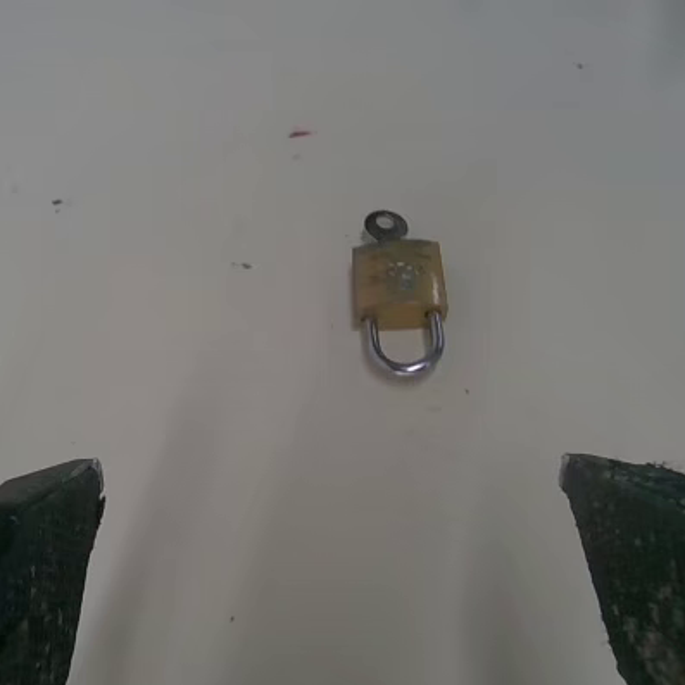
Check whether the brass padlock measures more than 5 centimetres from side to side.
no
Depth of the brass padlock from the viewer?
17.5 centimetres
